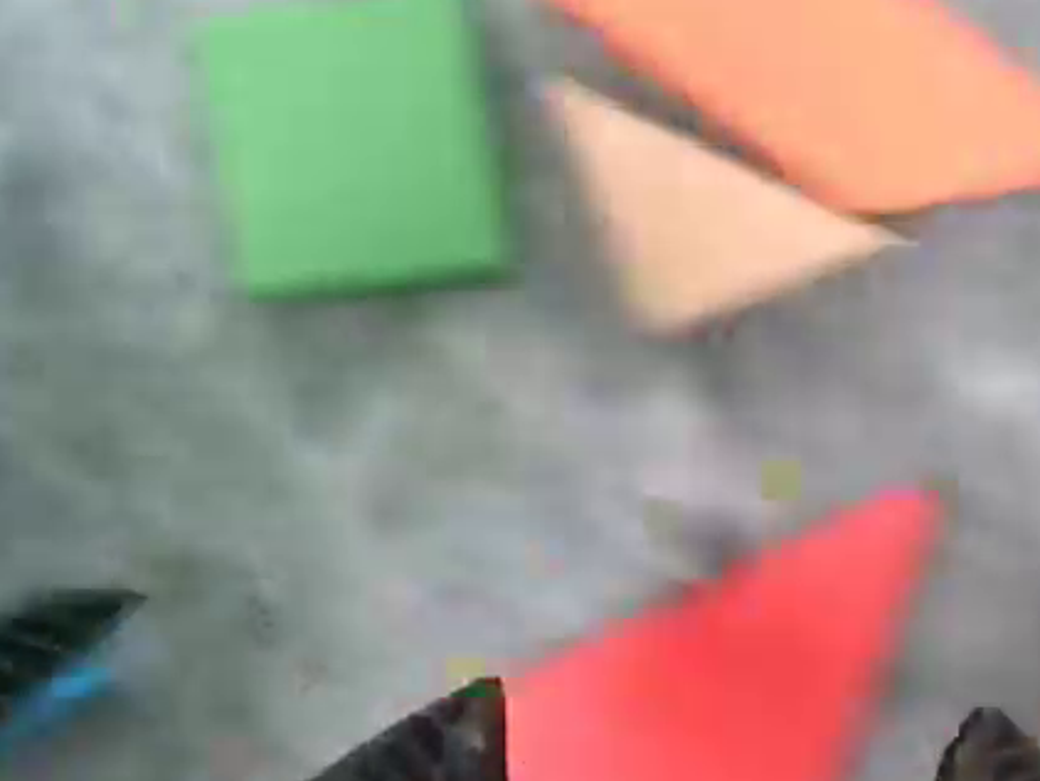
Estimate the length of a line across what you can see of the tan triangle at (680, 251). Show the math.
True size ≈ 2.3 cm
Opposite edges: (645, 326), (725, 157)
Size in the image = √((725 − 645)² + (326 − 157)²) = 187 px
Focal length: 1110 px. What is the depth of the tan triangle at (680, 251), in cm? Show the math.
Depth = focal length × true size / size in the image = 1110 × 2.3 / 187 = 13.7 cm
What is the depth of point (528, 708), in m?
0.158
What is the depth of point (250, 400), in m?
0.155
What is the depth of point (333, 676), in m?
0.159
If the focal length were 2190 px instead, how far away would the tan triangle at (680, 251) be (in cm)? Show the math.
Depth = focal length × true size / size in the image = 2190 × 2.3 / 187 = 26.9 cm
